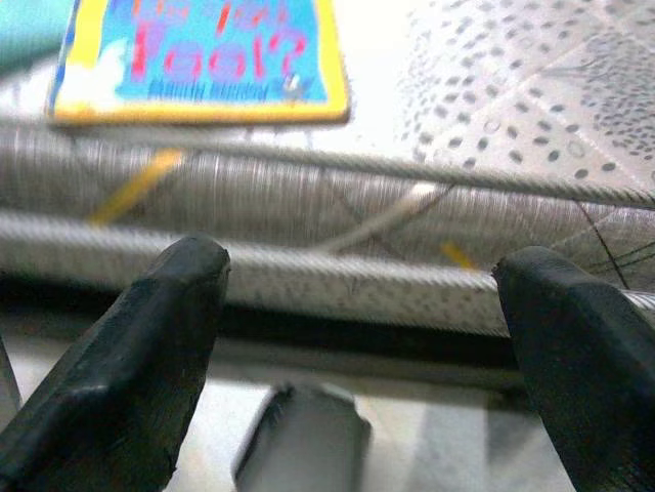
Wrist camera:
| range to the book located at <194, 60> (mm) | 261 |
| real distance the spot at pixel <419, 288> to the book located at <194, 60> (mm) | 212 |
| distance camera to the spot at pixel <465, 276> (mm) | 277 |
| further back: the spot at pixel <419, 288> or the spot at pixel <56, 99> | spot at pixel <419, 288> |
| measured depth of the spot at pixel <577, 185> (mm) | 234 |
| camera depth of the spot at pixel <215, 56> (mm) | 264 |
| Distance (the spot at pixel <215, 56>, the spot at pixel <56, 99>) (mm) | 96 |
